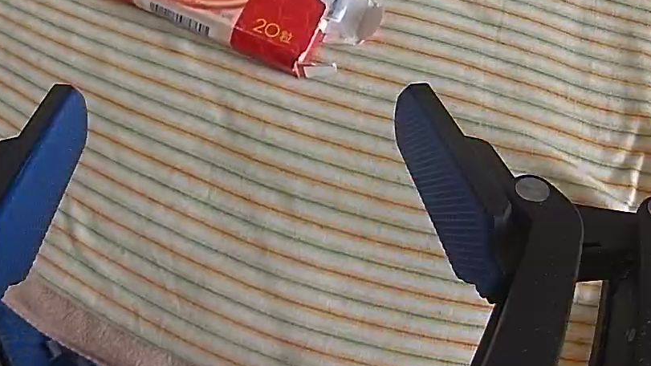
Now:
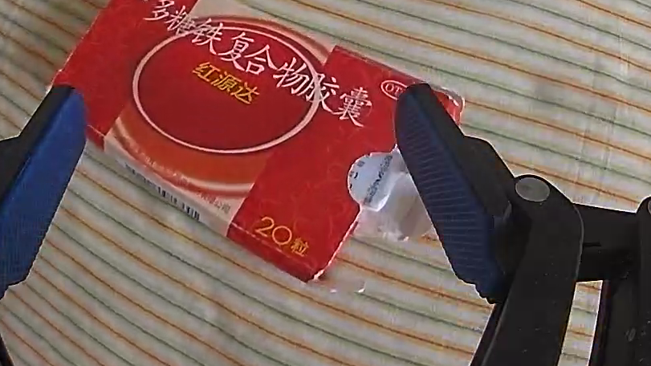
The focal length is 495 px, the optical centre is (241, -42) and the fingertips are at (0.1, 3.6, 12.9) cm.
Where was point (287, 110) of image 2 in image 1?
out of view
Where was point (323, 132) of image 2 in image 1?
out of view
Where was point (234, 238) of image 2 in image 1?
[236, 42]
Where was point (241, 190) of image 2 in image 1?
[240, 3]
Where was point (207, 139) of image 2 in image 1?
out of view
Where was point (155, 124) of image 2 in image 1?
out of view
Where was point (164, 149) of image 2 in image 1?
out of view
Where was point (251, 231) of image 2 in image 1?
[249, 30]
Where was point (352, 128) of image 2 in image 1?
out of view
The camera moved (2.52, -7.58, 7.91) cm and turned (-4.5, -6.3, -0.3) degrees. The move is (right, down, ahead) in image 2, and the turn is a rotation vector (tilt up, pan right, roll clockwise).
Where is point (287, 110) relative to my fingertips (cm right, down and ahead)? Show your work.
Same point in image 1: out of view, so can't triangulate
Estimated depth: about 16.5 cm
Right of the camera = (x - centre x) * depth / focal length = (287 - 241) * 16.5 / 495 = 1.5 cm
Down from the camera = (y - centre y) * depth / focal length = (110 - (-42)) * 16.5 / 495 = 5.1 cm
Offset = (right, down, depth) - fingertips = (1.5, 5.1, 16.5) - (0.1, 3.6, 12.9) = (1.4, 1.5, 3.6) cm
If I closed now, would that point be between the fingertips? no
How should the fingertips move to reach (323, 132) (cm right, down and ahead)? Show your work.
Same point in image 1: out of view, so can't triangulate
Estimated depth: about 15.8 cm
Right of the camera: about 2.8 cm
Down from the camera: about 5.8 cm
Offset = (right, down, depth) - fingertips = (2.8, 5.8, 15.8) - (0.1, 3.6, 12.9) = (2.7, 2.2, 2.9) cm
If I closed now, would that point be between the fingertips? no
